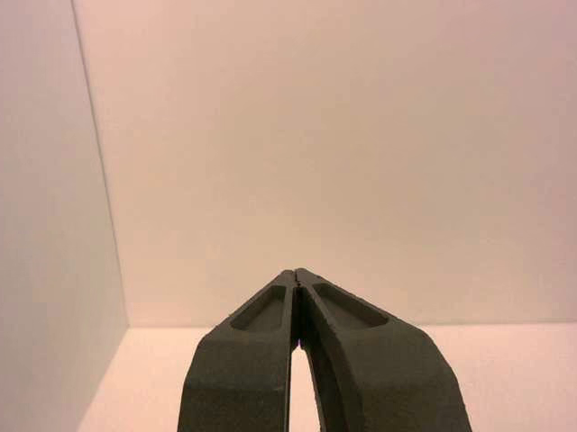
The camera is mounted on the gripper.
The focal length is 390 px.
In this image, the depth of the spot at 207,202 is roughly 614 millimetres.
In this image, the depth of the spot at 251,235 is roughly 633 millimetres.
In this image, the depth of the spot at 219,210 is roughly 618 millimetres.
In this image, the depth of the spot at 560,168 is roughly 597 millimetres.
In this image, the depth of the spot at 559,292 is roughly 686 millimetres.
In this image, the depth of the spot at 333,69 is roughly 542 millimetres.
